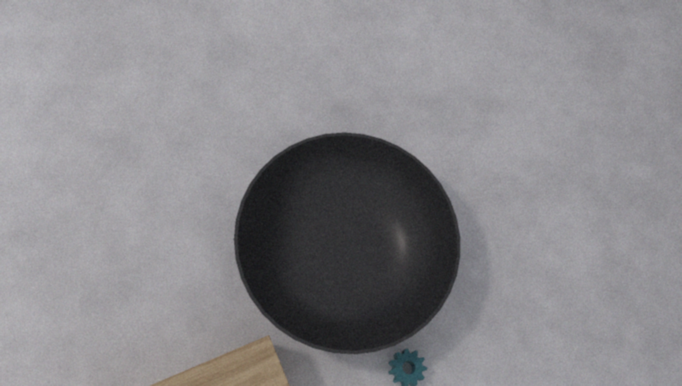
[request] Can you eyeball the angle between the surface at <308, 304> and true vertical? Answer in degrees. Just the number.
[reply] 58
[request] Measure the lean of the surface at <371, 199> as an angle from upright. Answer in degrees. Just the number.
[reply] 57
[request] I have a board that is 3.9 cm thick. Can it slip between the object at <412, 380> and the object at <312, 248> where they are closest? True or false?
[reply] false
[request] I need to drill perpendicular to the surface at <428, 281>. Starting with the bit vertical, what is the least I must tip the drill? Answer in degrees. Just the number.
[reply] 51
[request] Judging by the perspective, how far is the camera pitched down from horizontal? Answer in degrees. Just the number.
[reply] 71
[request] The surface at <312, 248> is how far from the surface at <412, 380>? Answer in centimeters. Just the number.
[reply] 14.5
